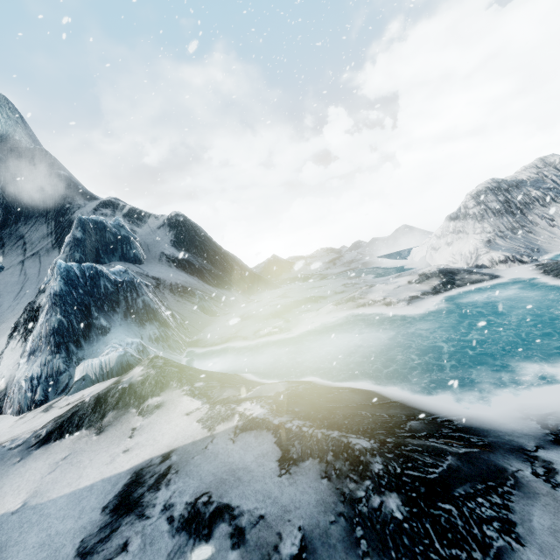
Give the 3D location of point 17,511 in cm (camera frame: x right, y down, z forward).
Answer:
(-452, 397, 481)

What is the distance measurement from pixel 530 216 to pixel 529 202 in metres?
1.24

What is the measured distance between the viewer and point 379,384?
22.5ft

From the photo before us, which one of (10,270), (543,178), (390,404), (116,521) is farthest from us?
(10,270)

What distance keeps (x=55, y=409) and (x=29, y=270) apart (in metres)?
21.3

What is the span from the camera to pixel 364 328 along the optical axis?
11.5 meters

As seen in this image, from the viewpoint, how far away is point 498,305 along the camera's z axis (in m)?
10.3

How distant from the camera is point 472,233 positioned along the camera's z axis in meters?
18.2

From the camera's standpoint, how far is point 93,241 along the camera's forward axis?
2144 cm

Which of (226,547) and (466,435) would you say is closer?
(226,547)

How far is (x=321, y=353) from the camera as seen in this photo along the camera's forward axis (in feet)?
33.2

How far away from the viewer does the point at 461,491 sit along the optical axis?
3088 mm

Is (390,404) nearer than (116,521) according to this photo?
No

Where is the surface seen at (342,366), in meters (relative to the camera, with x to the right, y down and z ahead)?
(1.94, 2.67, 8.69)

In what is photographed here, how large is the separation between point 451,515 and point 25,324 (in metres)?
18.6

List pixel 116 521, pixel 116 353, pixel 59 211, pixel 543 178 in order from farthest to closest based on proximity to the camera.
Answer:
pixel 59 211
pixel 543 178
pixel 116 353
pixel 116 521

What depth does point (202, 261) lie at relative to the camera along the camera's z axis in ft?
86.4

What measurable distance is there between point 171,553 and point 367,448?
2.52 m

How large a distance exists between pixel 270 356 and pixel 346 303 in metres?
5.76

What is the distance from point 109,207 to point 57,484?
31816 mm

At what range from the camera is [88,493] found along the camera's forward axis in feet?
15.6

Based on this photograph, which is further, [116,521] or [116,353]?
[116,353]

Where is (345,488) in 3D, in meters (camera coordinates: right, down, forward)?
(0.74, 2.37, 3.19)
